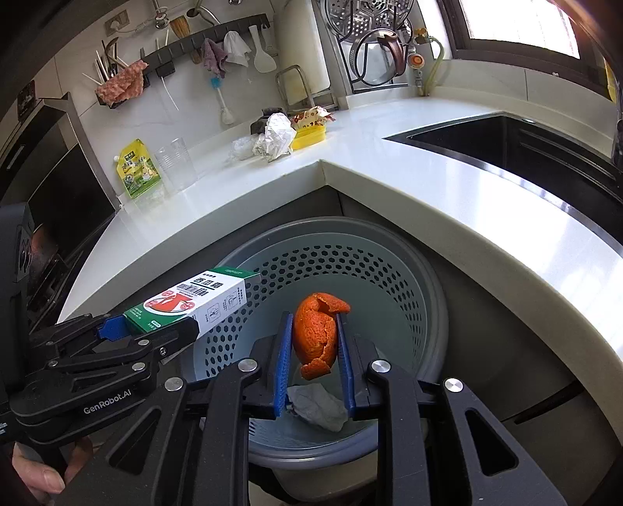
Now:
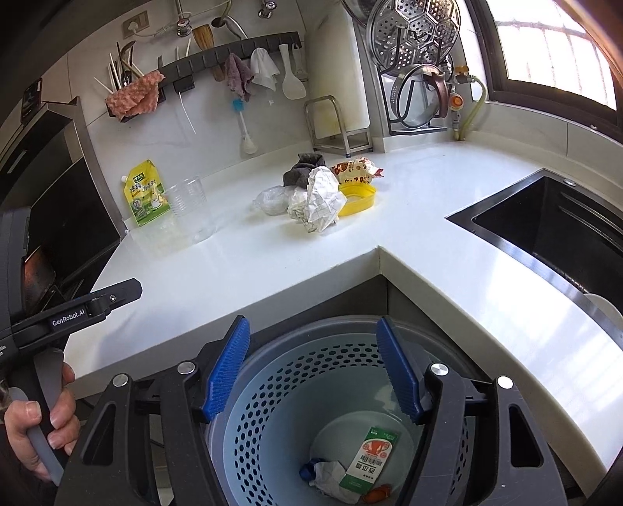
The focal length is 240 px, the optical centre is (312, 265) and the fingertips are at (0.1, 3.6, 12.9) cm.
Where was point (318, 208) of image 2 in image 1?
[273, 141]
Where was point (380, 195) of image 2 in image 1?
[332, 133]
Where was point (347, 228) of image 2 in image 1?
[299, 155]
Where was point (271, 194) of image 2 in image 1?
[241, 142]
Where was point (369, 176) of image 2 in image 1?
[321, 119]
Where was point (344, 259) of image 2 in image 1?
[290, 170]
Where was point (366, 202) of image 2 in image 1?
[317, 137]
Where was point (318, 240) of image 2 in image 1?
[274, 165]
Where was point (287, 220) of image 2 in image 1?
[254, 160]
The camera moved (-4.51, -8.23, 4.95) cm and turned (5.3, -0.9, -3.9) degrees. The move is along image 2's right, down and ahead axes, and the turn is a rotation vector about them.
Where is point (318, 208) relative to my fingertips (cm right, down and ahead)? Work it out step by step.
Match in image 1: (273, 141)
Lens distortion: too large to triangulate
Depth ≈ 26.0 cm
Right of the camera = (x − centre x) × depth / focal length = (318 − 312) × 26.0 / 240 = 0.7 cm
Down from the camera = (y − centre y) × depth / focal length = (208 − 265) × 26.0 / 240 = -6.2 cm
From the fingertips = (right, down, depth) − fingertips = (0.7, -6.2, 26.0) − (0.1, 3.6, 12.9) = (0.6, -9.8, 13.1) cm
Would closing now pinch that exact spot? no
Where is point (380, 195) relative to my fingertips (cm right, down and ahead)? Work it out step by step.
Match in image 1: (332, 133)
Lens distortion: large, but it mostly cancels out here
Without the rotation = (332, 133) rotated by (-5.3, 0.9, 3.9) degrees = (343, 162)
Shift in x = 343 − 380 = -37 px
Pixels from centre = 343 − 312 = 31 px
Depth = (focal length × move right − pixels from centre × move ahead) / shift = (240 × (-4.51) − 31 × 4.95) / (-37) = (-1082.4 − 153.45) / (-37) = -1235.85 / (-37) = 33.4 cm
Right of the camera ≈ 10.0 cm
Down from the camera ≈ -10.3 cm
From the fingertips = (right, down, depth) − fingertips = (10.0, -10.3, 33.4) − (0.1, 3.6, 12.9) = (9.9, -13.9, 20.5) cm
Would closing now pinch that exact spot? no
